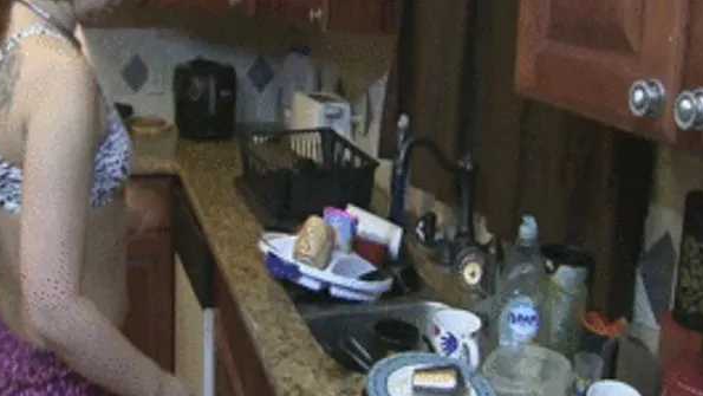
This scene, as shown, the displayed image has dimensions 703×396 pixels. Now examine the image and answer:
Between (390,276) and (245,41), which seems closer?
(390,276)

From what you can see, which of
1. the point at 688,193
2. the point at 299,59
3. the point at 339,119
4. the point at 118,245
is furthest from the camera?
the point at 299,59

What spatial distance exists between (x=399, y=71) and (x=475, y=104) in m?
0.36

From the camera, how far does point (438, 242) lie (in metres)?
2.01

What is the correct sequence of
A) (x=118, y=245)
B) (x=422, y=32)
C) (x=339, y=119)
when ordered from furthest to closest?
(x=339, y=119) > (x=422, y=32) > (x=118, y=245)

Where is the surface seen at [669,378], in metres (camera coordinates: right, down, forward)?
(0.41, 0.23, 1.18)

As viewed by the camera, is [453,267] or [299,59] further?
[299,59]

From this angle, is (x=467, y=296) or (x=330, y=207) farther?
(x=330, y=207)

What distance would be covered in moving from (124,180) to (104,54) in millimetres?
1754

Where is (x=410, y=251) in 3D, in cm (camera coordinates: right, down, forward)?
(13, 12, 202)

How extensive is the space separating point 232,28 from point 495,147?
1759mm

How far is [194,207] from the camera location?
2.39 meters

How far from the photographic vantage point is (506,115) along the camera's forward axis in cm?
172

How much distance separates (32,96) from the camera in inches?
51.9

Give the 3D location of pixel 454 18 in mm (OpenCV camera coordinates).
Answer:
(214, -374, 1892)

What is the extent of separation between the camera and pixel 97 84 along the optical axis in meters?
1.38

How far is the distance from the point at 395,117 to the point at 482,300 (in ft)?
2.19

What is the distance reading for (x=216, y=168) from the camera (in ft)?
8.94

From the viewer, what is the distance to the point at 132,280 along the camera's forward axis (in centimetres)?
273

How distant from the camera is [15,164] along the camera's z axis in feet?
4.65

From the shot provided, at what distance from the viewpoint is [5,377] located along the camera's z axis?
1545 millimetres

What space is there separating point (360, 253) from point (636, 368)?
0.70 m

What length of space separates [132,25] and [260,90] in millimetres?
513
